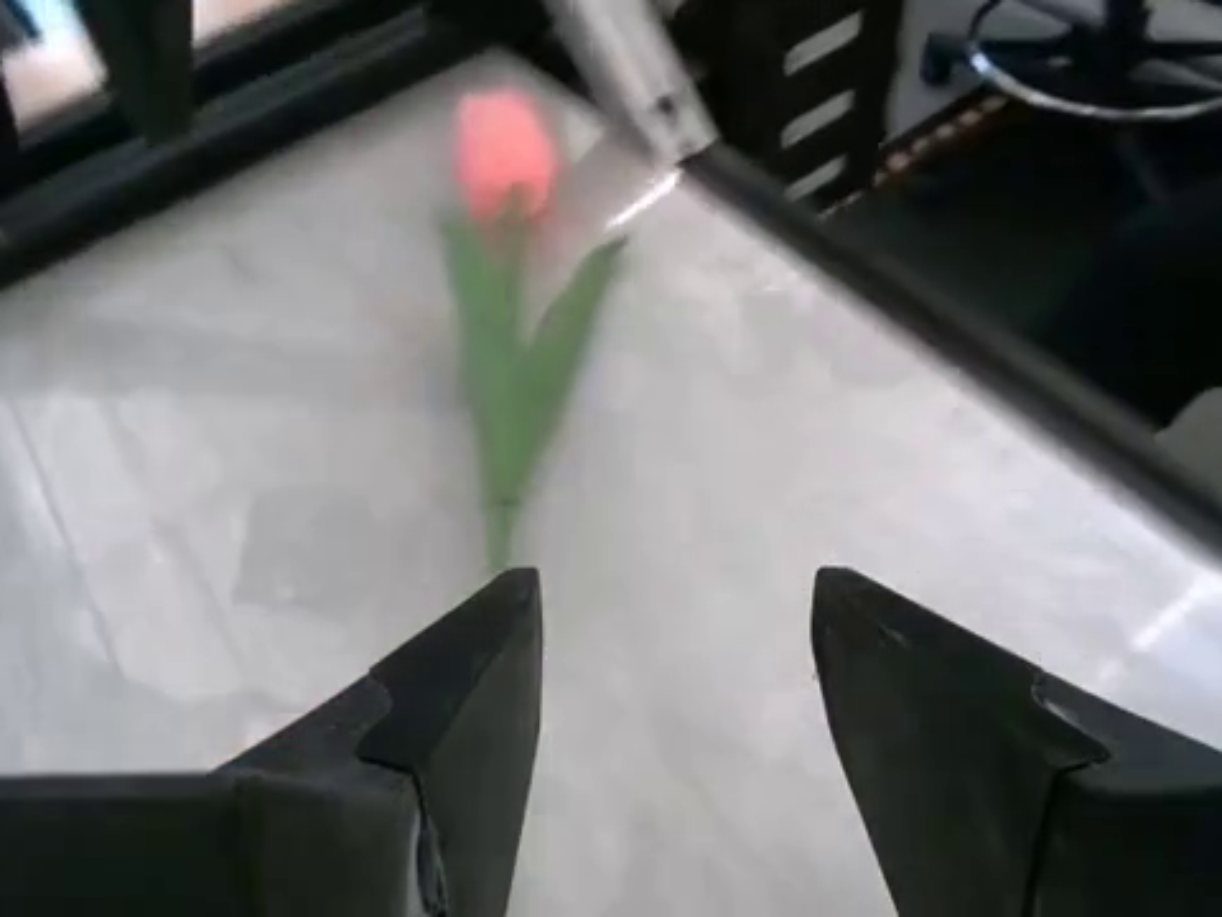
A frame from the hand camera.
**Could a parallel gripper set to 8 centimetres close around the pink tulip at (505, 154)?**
Yes.

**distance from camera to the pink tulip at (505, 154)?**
249 millimetres.

